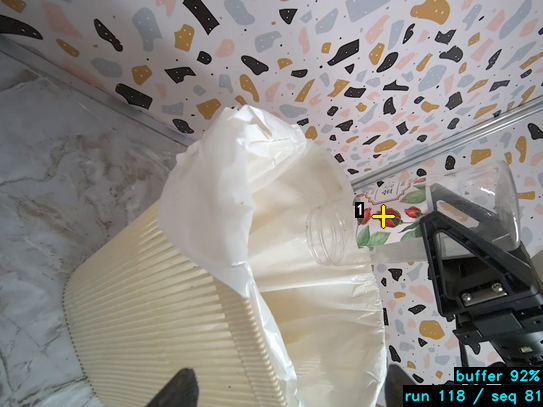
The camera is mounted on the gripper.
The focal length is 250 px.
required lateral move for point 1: Right
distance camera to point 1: 0.190 metres
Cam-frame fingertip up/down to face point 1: Up
